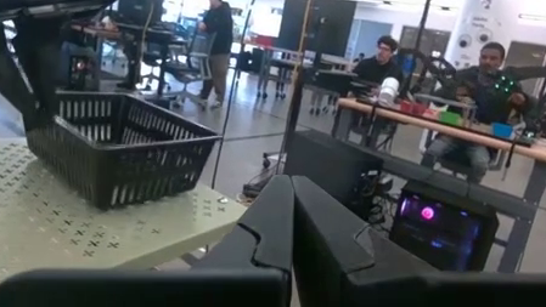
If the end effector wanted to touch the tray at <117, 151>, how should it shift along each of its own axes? 0.099 m to the left, then 0.047 m down, then 0.130 m forward
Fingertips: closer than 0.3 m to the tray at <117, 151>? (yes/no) yes
